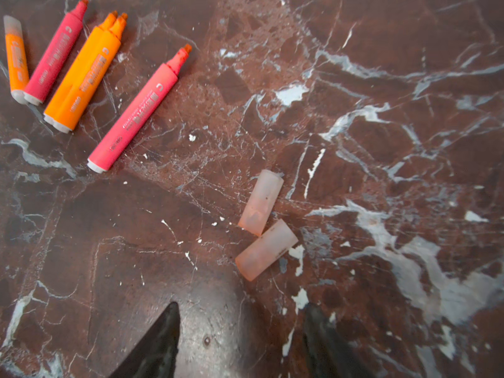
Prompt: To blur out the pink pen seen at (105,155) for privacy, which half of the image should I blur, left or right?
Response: Left

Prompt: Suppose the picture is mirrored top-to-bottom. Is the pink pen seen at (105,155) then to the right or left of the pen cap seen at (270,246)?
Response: Left

